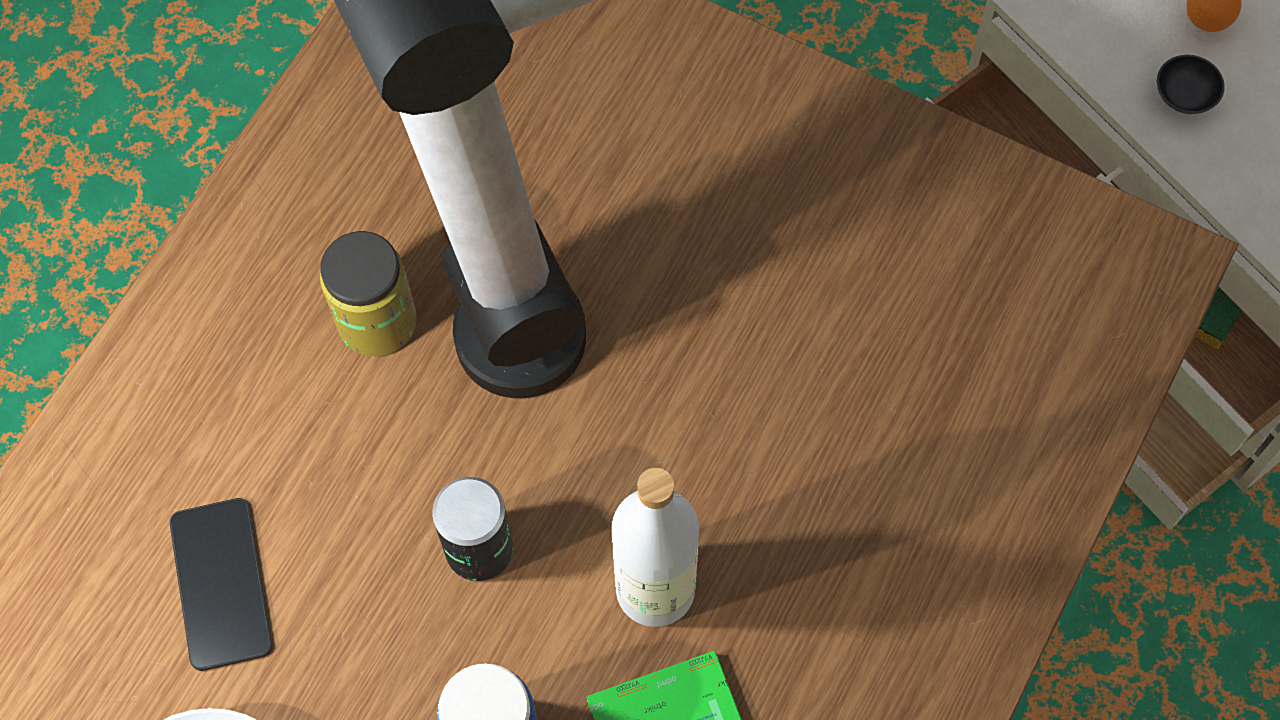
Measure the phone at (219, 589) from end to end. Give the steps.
Real size ≈ 16.0 cm
Endpoints: (206, 505), (232, 663)
Size in pixels = sqrt((232 - 206)^2 + (663 - 505)^2) = 160 px
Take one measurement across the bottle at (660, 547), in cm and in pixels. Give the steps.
Real size ≈ 7.2 cm
Endpoints: (613, 547), (697, 547)
Size in pixels = 697 - 613 = 84 px
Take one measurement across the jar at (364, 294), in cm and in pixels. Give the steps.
Real size ≈ 7.9 cm
Endpoints: (329, 306), (407, 280)
Size in pixels = sqrt((407 - 329)^2 + (306 - 280)^2) = 82 px
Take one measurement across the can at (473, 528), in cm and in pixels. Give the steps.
Real size ≈ 6.3 cm
Endpoints: (440, 540), (506, 518)
Size in pixels = sqrt((506 - 440)^2 + (540 - 518)^2) = 70 px
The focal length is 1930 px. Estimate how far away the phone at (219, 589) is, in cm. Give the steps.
Distance = focal length * real size / size in pixels = 1930 * 16.0 / 160 = 193.0 cm
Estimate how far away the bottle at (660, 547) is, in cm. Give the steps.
Distance = focal length * real size / size in pixels = 1930 * 7.2 / 84 = 165.4 cm
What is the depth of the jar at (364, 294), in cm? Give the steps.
Distance = focal length * real size / size in pixels = 1930 * 7.9 / 82 = 185.9 cm
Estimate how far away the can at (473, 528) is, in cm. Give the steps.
Distance = focal length * real size / size in pixels = 1930 * 6.3 / 70 = 173.7 cm
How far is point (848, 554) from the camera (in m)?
1.864
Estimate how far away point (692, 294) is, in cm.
197.3
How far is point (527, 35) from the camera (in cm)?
209.4
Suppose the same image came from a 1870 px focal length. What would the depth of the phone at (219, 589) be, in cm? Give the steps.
Distance = focal length * real size / size in pixels = 1870 * 16.0 / 160 = 187.0 cm
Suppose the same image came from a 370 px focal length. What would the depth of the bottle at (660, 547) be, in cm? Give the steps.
Distance = focal length * real size / size in pixels = 370 * 7.2 / 84 = 31.7 cm
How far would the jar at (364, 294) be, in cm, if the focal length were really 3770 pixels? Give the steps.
Distance = focal length * real size / size in pixels = 3770 * 7.9 / 82 = 363.2 cm
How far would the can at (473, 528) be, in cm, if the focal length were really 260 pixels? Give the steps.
Distance = focal length * real size / size in pixels = 260 * 6.3 / 70 = 23.4 cm
